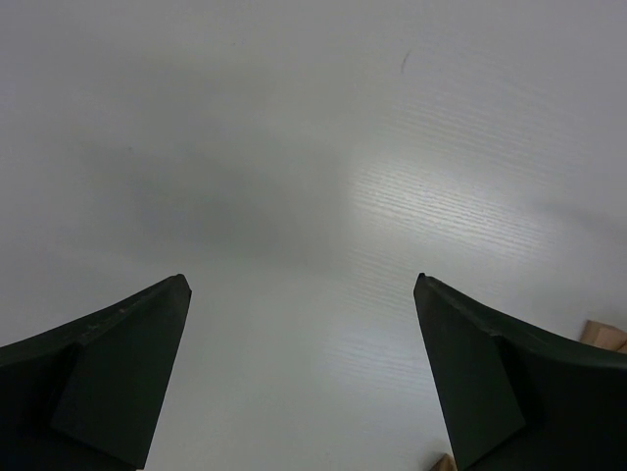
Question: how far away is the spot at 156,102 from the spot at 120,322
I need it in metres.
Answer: 0.230 metres.

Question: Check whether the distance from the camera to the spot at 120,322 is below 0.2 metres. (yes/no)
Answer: Yes.

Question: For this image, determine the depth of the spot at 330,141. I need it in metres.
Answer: 0.288 metres.

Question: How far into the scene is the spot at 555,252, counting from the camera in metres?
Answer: 0.305 metres.

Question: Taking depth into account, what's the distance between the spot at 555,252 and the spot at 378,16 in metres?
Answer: 0.227 metres.

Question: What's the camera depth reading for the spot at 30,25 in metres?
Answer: 0.273 metres.

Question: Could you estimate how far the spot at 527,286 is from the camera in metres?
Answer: 0.310 metres.

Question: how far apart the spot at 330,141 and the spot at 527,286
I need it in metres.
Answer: 0.197 metres.

